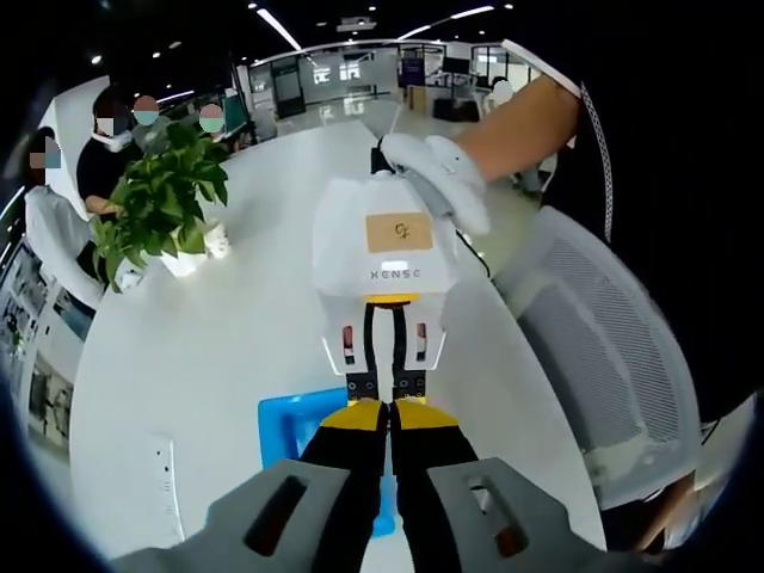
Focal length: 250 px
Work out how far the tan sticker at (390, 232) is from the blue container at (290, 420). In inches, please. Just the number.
11.0
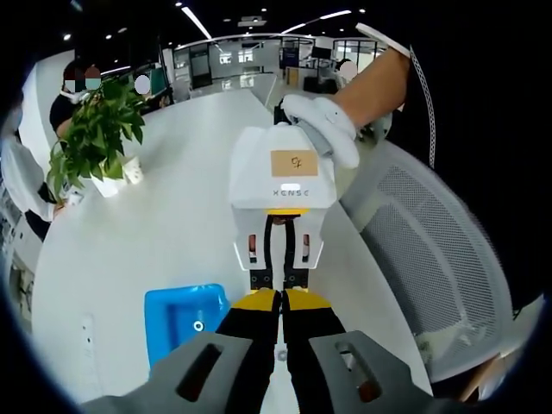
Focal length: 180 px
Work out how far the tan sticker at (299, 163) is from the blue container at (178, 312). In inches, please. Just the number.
10.6
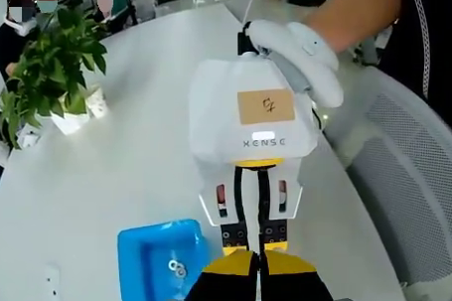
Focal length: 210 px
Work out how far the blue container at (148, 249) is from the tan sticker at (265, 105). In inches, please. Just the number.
11.2
